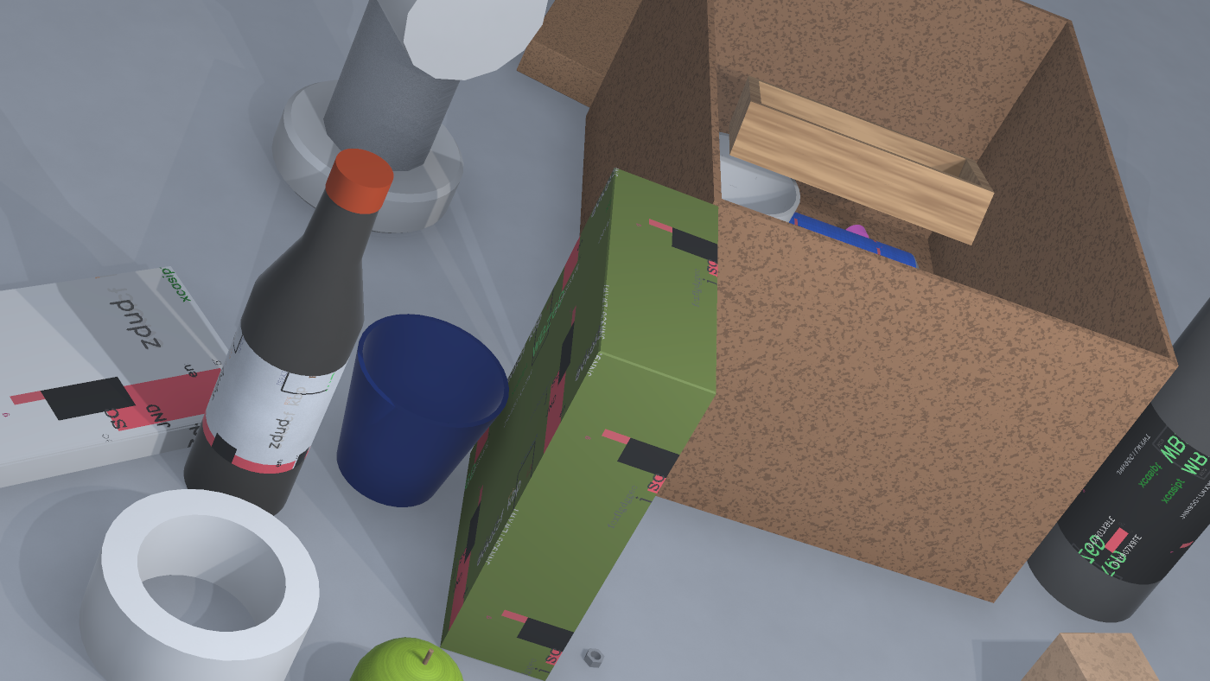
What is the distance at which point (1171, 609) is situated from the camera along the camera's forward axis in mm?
1394

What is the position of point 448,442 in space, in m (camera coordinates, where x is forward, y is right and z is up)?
(1.126, -0.087, -0.056)

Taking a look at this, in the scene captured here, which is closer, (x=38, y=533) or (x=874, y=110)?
(x=38, y=533)

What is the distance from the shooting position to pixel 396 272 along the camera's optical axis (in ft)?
4.363

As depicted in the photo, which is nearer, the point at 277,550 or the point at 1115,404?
the point at 277,550

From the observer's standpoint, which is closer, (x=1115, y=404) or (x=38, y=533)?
(x=38, y=533)

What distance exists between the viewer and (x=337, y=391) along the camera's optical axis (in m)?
1.223

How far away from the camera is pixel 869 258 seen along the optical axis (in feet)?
3.765

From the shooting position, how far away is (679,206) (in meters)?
1.090

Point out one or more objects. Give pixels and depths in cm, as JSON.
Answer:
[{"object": "cup", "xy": [426, 386], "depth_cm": 119.7}, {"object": "bottle", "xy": [291, 346], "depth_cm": 103.3}]

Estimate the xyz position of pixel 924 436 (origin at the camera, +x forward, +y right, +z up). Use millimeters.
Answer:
(1232, 194, -59)

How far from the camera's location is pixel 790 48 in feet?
4.979

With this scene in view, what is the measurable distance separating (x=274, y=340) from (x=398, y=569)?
0.564ft

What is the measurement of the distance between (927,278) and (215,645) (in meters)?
0.451

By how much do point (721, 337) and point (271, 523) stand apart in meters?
0.291

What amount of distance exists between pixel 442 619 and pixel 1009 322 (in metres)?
0.368

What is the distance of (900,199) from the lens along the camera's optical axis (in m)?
1.339

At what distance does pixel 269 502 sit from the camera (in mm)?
1112
